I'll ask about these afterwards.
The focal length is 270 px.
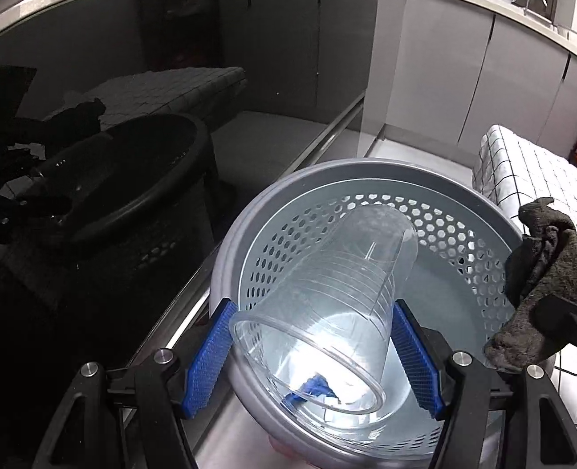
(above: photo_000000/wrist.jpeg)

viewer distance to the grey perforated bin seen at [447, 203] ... 23.5 cm
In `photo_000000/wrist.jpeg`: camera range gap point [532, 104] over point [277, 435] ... 55.9 cm
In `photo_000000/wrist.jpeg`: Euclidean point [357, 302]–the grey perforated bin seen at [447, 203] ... 20.1 cm
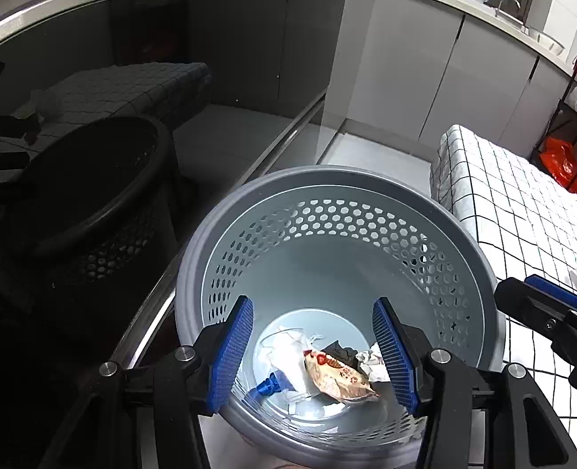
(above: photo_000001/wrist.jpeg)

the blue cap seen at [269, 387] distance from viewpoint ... 32.9 cm
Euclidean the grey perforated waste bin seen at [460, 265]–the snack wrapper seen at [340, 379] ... 19.9 cm
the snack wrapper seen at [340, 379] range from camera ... 30.5 cm
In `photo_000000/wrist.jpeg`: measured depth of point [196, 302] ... 26.4 cm
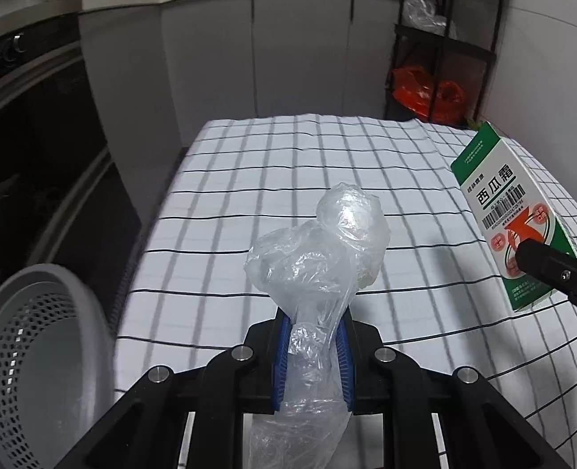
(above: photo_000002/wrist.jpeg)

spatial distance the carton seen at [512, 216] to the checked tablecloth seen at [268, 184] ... 25.7 cm
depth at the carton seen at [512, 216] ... 12.3 cm
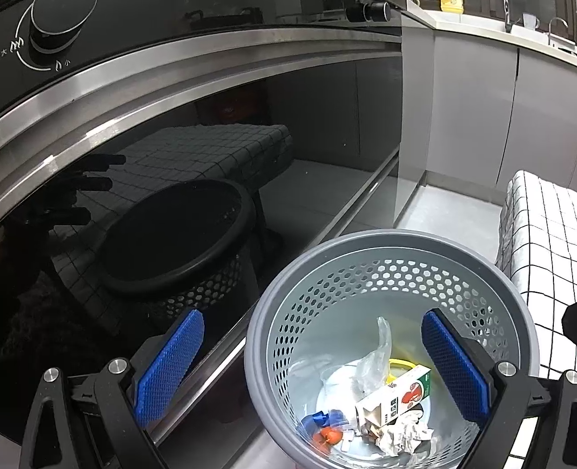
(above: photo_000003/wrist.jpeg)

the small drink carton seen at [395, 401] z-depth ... 28.3 cm
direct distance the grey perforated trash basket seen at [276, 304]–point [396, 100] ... 55.6 cm
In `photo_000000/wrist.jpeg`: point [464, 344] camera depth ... 22.7 cm
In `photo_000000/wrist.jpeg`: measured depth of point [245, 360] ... 11.9 cm
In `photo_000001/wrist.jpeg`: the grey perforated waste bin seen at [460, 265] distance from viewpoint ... 22.7 cm
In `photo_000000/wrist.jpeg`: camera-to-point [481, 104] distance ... 80.0 cm
